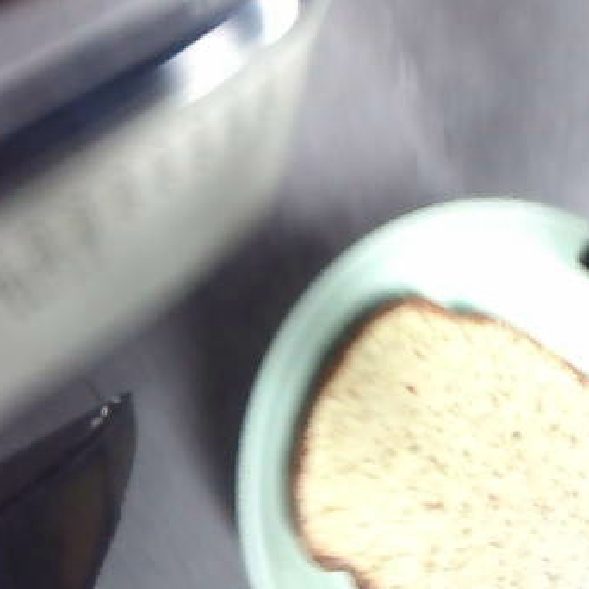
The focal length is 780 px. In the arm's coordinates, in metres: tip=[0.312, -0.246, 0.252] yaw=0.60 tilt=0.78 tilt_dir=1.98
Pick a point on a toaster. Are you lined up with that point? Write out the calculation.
Toaster: at (35, 157)
Spot straight below the gripper: (279, 530)
Error right in the picture ≈ -0.077 m
Error up in the picture ≈ 0.077 m
Picture right, in the arm's axes = (cos(yaw), sin(yaw)) = (cos(0.60), sin(0.60)) = (0.825, 0.565)
Picture up, in the arm's axes = (-sin(yaw), cos(yaw)) = (-0.565, 0.825)
Move = error right · picture right + error up · picture up = -0.077 · (0.825, 0.565) + 0.077 · (-0.565, 0.825) = (-0.107, 0.020) m
New position = tip + move = (0.312, -0.246) + (-0.107, 0.020) = (0.205, -0.226) m
Length of the move = √((-0.107)² + 0.020²) = 0.109 m
Lined up (within 0.02 m)? 0.109 ≥ 0.02, so no
